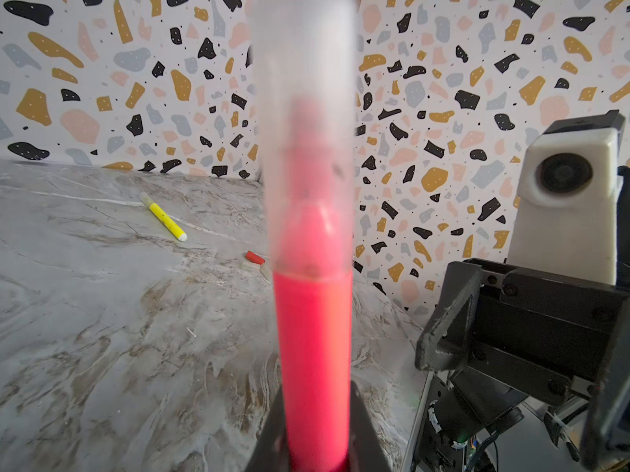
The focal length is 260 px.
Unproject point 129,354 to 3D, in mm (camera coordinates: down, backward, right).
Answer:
(124, -299, -206)

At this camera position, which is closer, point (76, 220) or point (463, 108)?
point (76, 220)

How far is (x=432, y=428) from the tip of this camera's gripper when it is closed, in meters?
0.432

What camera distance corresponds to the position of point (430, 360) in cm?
13.5

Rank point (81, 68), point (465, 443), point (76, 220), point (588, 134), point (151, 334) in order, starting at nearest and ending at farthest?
1. point (465, 443)
2. point (588, 134)
3. point (151, 334)
4. point (76, 220)
5. point (81, 68)

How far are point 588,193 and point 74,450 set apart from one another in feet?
1.293

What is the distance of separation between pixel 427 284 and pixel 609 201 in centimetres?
64.2

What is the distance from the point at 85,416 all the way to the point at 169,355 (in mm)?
87

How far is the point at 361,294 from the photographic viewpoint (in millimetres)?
654

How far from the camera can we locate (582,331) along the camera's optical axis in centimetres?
13.4

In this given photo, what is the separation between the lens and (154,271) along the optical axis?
0.407 meters

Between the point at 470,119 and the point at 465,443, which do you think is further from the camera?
the point at 470,119

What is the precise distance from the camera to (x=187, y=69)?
1.987 ft

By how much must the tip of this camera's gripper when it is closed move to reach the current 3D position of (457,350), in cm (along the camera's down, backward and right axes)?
(1.3, -7.2, 8.9)

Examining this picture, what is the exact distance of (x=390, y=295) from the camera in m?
0.780

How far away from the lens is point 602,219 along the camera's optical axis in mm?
129

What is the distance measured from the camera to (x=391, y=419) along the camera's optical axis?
397 mm

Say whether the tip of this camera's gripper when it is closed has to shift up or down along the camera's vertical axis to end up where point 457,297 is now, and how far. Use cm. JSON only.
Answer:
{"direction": "up", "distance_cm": 2.2}

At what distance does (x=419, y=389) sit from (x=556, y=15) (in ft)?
2.520

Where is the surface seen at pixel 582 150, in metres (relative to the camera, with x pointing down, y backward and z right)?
(-0.038, -0.125, 0.128)

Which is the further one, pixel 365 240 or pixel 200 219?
pixel 365 240

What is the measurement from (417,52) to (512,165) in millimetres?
357

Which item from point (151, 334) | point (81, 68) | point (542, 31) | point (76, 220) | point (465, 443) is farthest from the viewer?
point (542, 31)

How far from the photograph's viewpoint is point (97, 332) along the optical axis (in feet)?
0.990

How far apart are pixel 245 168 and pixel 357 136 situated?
0.375 m

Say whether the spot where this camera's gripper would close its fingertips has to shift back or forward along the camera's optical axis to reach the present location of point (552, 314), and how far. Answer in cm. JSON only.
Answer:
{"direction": "forward", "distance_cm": 4.9}

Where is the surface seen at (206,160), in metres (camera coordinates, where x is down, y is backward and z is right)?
(-0.196, -0.768, -0.303)
